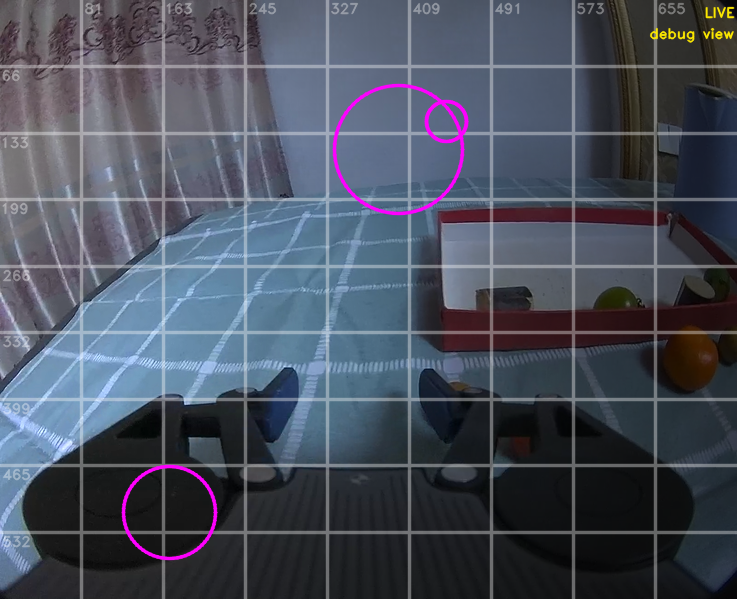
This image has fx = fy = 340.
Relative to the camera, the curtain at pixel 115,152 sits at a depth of 69.2 cm.
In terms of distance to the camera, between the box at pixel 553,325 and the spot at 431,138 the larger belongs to the spot at 431,138.
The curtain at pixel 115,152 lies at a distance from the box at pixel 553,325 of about 100.1 cm.
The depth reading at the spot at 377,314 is 27.0 cm.
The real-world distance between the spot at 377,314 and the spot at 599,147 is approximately 105.5 cm.
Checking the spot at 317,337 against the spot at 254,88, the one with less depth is the spot at 317,337.
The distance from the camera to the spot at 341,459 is 16.1 cm.
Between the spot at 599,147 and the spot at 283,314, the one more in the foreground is the spot at 283,314.
